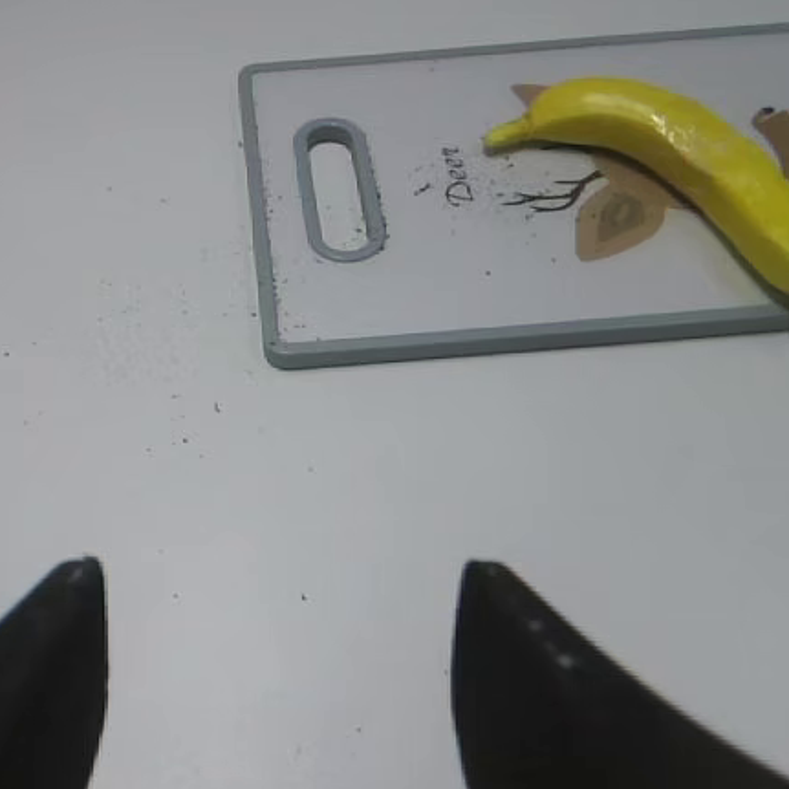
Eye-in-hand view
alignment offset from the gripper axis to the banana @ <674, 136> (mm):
right by 199, up by 32
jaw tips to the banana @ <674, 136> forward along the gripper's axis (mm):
362
